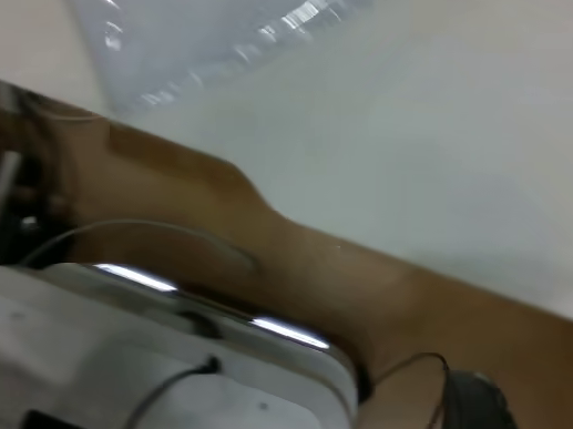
Q: How far is the white box seen at (x=116, y=395) from where the picture was taken? Give it in cm. Number only.
A: 74.2
Q: What distance is the bag seen at (x=205, y=18) from the camera at? Give it in cm. Number only.
A: 48.1
Q: Depth reading at the point at (x=201, y=172)? Give it in cm. Number only.
A: 139.4
Q: Tell me which of the point at (x=101, y=67) and the point at (x=532, y=373) is more distant from the lens.
A: point at (x=532, y=373)
